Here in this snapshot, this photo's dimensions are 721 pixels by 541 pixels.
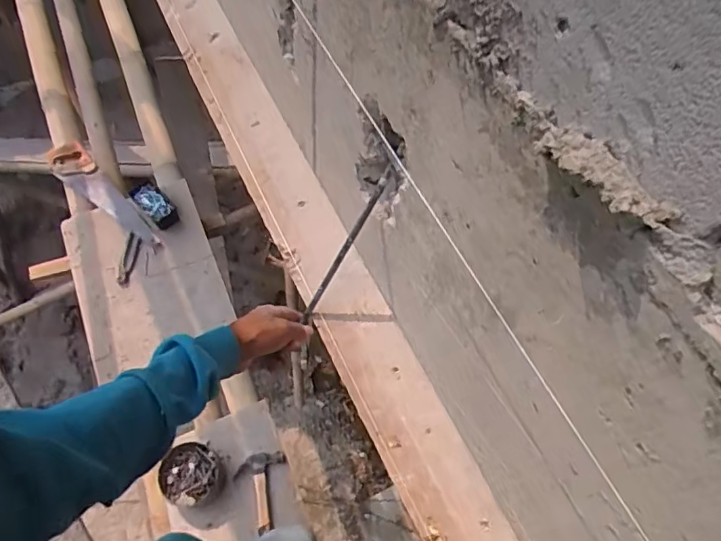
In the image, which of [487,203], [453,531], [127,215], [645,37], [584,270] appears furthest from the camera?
[127,215]

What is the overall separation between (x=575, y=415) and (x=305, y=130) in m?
0.503

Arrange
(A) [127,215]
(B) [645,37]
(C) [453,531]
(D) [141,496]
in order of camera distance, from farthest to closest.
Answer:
1. (A) [127,215]
2. (D) [141,496]
3. (C) [453,531]
4. (B) [645,37]

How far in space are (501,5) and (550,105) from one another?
6.1cm

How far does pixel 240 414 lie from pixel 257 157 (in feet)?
2.501

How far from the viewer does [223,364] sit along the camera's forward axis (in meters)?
0.576

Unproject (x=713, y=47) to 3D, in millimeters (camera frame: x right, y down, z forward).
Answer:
(126, -80, 196)

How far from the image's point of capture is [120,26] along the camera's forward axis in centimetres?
204.0

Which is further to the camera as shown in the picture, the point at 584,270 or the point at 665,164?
the point at 584,270

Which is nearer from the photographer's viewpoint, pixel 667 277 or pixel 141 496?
pixel 667 277

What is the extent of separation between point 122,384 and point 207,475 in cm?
82.8

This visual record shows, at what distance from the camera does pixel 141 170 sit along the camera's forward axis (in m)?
2.521

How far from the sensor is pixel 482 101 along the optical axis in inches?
13.16

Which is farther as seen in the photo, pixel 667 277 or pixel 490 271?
pixel 490 271

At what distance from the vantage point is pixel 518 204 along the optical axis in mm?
342

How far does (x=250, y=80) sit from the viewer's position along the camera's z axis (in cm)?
85.0

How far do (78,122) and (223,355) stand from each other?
1882 millimetres

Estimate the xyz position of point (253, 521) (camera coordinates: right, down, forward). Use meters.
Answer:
(-0.241, 0.560, 1.220)

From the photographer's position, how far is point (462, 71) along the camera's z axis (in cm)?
34.1

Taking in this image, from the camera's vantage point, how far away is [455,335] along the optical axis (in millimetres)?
508

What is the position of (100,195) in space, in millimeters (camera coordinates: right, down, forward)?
(-721, -208, 1468)

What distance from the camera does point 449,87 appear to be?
36.2 cm

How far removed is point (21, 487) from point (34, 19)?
7.036ft
